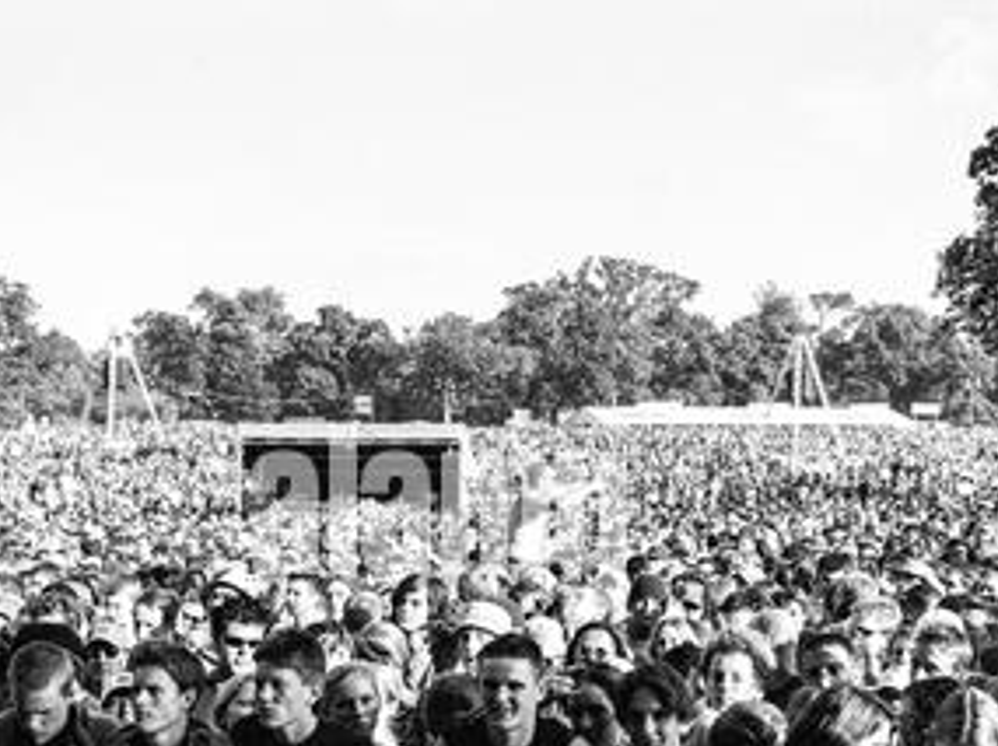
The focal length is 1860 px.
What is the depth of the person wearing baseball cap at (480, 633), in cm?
855.9
